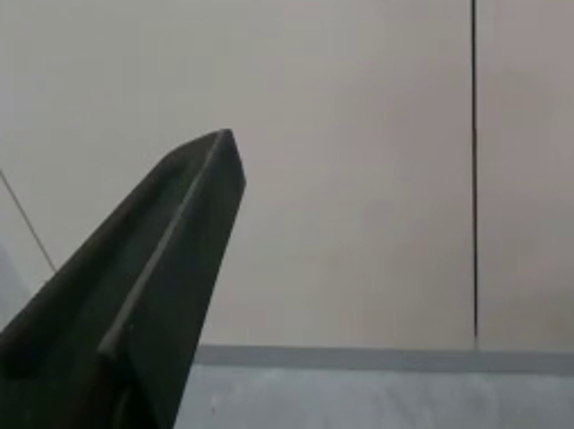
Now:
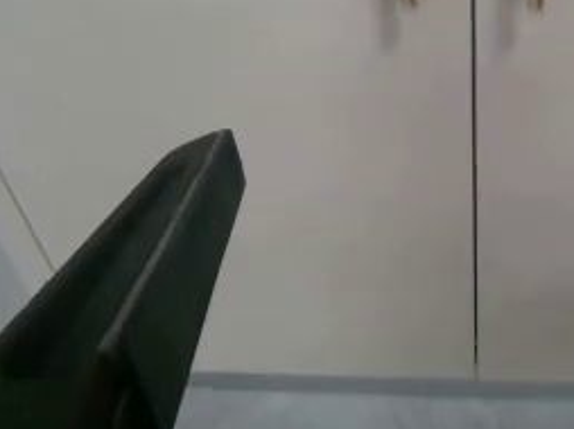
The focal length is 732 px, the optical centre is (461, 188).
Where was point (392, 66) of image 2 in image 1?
[386, 7]
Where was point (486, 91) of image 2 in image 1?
[487, 35]
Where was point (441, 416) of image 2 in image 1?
[440, 392]
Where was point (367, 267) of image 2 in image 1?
[362, 230]
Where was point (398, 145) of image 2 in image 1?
[394, 95]
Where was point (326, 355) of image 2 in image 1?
[320, 326]
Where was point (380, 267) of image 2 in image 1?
[376, 230]
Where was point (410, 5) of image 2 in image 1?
out of view
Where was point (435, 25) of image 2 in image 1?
out of view
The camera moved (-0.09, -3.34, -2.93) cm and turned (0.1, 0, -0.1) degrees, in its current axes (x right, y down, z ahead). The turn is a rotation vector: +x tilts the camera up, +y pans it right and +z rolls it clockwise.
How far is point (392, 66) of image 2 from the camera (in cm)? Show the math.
Match in image 1: (386, 7)
Lens distortion: small
Without the rotation = (386, 7) rotated by (-0.1, 0, 0.1) degrees = (386, 8)
Disparity in y = 8 - 66 = -58 px
Pixels from centre = 8 - 188 = -180 px
Depth = (focal length * move down - pixels from centre * move ahead) / disparity = (732 * (-3.34) - (-180) * (-2.93)) / (-58) = (-2444.88 - 527.4) / (-58) = -2972.28 / (-58) = 51.2 cm
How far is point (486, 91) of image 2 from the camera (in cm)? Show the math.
Match in image 1: (487, 35)
Lens distortion: small
Without the rotation = (487, 35) rotated by (-0.1, 0, 0.1) degrees = (487, 36)
Disparity in y = 36 - 91 = -55 px
Pixels from centre = 36 - 188 = -152 px
Depth = (focal length * move down - pixels from centre * move ahead) / disparity = (732 * (-3.34) - (-152) * (-2.93)) / (-55) = (-2444.88 - 445.36) / (-55) = -2890.24 / (-55) = 52.5 cm
